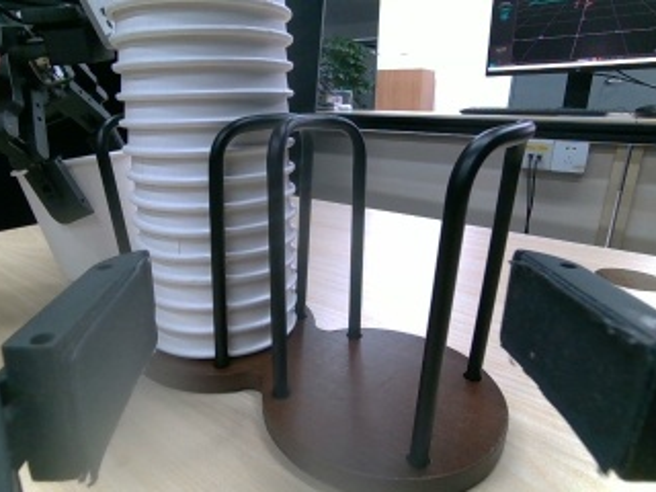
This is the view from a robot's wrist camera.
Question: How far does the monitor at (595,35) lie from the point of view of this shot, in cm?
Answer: 152.6 centimeters

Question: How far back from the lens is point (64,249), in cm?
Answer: 28.9 centimeters

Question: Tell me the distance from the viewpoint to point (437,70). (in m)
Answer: 4.248 meters

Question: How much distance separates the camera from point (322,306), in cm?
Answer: 31.3 centimeters

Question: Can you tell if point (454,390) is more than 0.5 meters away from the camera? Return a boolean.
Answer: false

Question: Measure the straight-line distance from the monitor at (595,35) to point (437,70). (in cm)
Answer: 288.7 centimeters

